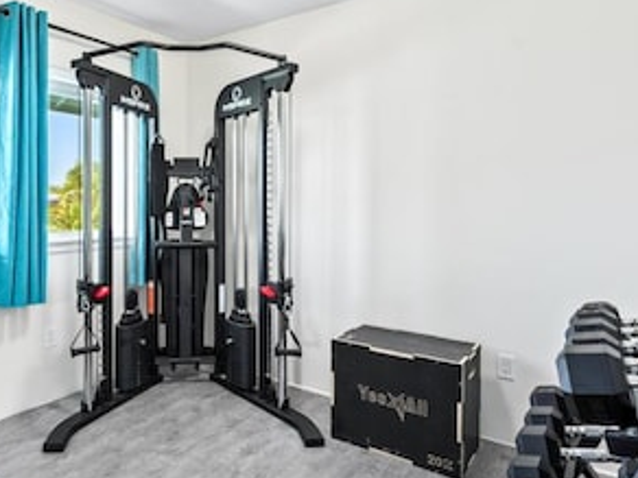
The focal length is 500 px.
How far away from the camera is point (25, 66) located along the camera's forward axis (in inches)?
93.5

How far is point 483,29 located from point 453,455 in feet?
6.84

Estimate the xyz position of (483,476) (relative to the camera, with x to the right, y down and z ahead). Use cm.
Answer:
(67, 104, 253)

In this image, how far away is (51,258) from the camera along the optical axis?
2.79m

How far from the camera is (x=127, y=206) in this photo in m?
3.05

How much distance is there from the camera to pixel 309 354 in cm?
340

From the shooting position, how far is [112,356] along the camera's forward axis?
288 cm

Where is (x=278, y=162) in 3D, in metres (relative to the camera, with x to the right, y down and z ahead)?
(-0.30, -0.49, 3.14)

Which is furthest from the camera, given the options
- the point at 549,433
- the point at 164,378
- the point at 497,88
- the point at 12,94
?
the point at 164,378

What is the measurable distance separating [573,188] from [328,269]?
1366 millimetres

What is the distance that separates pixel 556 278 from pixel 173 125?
105 inches

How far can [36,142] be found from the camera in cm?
244

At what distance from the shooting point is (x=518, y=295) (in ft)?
9.16

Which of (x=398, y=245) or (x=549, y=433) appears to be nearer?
(x=549, y=433)

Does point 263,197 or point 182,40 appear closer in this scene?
point 263,197

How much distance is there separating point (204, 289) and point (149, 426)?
0.99m

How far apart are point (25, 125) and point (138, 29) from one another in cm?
133

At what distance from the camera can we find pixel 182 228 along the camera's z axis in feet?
10.3

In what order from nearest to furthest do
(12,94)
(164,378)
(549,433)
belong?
(549,433), (12,94), (164,378)

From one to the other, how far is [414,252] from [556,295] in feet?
2.25

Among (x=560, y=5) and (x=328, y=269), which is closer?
(x=560, y=5)

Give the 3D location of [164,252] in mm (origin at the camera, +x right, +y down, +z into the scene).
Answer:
(-1068, 82, 3221)

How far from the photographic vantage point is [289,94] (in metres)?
2.95
